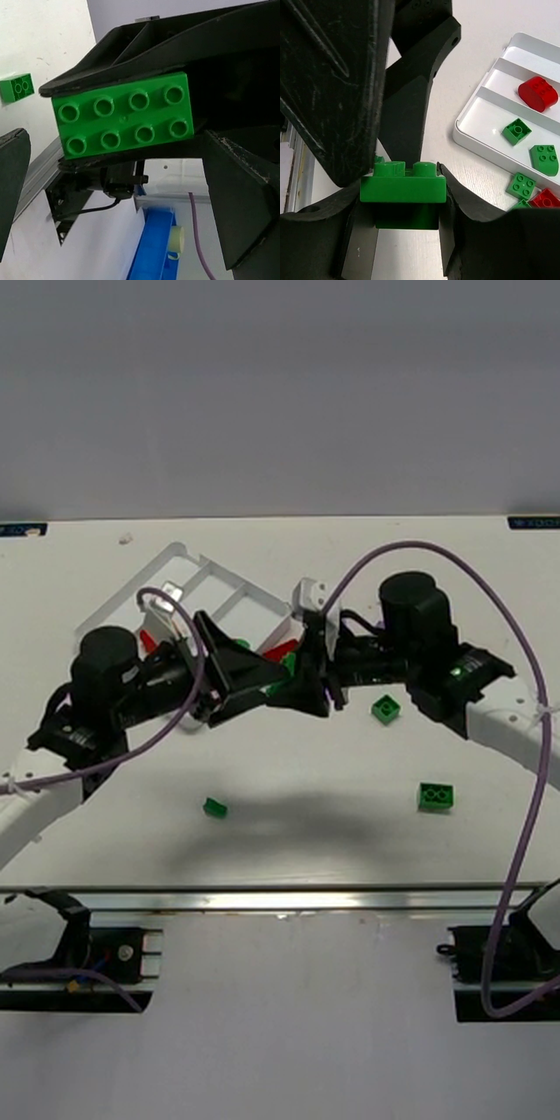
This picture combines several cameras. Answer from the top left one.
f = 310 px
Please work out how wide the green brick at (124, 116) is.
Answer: 3.1 cm
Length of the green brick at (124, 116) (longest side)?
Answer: 6.1 cm
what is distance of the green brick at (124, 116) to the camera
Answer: 14.3 cm
